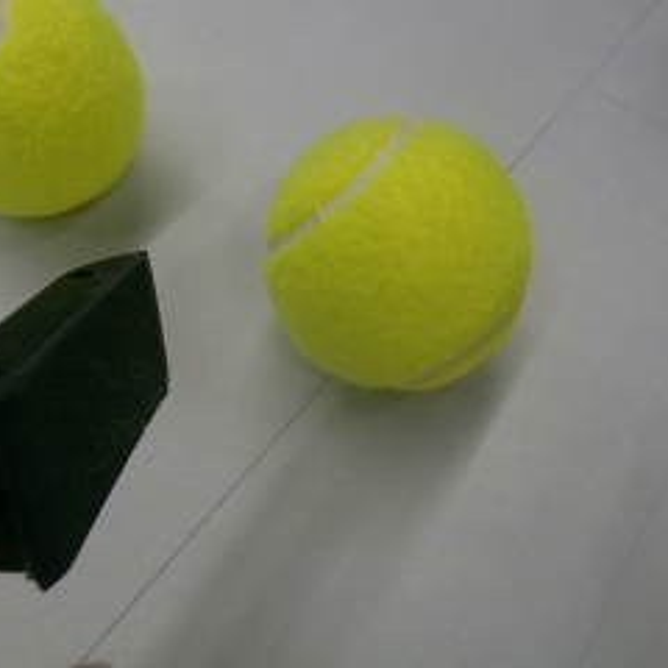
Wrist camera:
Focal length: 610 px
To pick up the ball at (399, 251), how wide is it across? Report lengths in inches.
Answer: 2.3 in
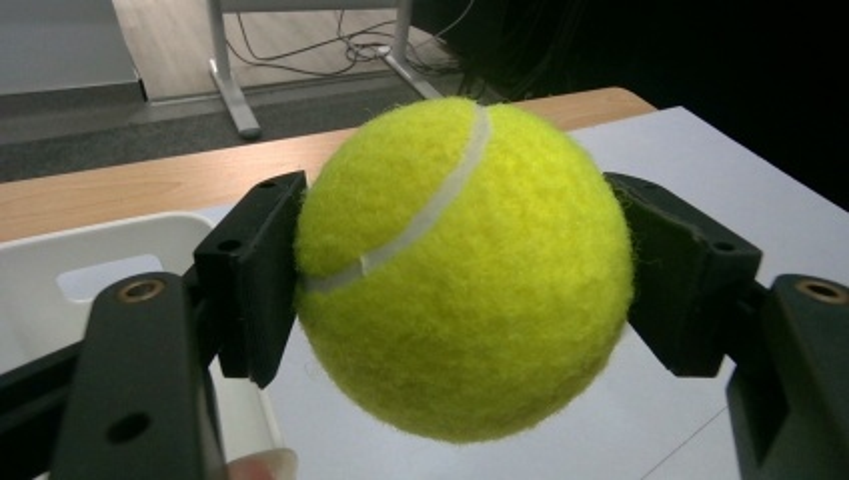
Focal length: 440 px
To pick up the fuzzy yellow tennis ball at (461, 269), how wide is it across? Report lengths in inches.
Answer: 2.6 in
